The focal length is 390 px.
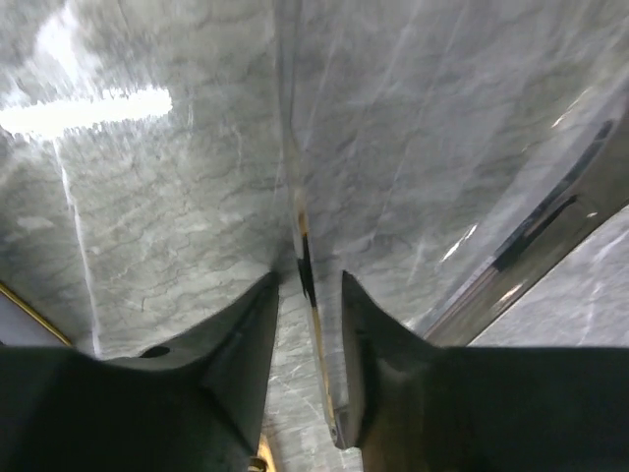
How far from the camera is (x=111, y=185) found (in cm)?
11.2

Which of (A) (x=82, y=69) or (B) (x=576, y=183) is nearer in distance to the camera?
(A) (x=82, y=69)

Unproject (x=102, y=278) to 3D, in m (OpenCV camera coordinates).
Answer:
(-0.078, 0.016, 0.136)

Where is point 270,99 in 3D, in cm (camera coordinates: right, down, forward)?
(-1.4, -3.6, 10.3)

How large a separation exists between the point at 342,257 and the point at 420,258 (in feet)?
0.110

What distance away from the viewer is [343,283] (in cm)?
13.3

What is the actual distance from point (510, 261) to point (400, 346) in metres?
0.109

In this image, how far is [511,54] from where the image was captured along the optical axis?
0.348ft

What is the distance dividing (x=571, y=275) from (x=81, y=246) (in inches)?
8.35

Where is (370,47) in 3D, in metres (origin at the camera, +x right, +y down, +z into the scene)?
(0.012, -0.048, 0.098)

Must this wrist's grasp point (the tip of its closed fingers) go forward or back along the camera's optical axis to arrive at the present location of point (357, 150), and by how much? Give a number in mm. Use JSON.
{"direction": "back", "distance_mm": 31}

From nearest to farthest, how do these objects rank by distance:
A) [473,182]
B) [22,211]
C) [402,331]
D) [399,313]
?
1. [402,331]
2. [22,211]
3. [473,182]
4. [399,313]

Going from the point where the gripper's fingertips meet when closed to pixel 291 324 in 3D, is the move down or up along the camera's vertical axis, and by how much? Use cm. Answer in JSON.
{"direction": "down", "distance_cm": 2.2}

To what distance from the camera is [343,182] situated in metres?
0.126

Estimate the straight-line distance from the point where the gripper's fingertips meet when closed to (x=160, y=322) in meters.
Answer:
0.064

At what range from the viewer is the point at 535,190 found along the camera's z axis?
5.66 inches

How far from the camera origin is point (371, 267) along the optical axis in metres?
0.158

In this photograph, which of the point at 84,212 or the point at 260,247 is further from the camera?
the point at 260,247

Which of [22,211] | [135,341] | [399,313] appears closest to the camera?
[22,211]

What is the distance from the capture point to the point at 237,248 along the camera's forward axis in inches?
5.42

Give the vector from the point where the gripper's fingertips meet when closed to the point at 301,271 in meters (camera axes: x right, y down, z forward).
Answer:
(-0.003, -0.004, 0.003)

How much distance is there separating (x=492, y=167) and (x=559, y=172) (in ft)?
0.094

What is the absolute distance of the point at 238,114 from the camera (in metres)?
0.104

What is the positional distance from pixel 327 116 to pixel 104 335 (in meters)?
0.128

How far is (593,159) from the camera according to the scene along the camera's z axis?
0.452 ft

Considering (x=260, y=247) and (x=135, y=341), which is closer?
(x=260, y=247)

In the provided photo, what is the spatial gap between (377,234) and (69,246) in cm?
10.5
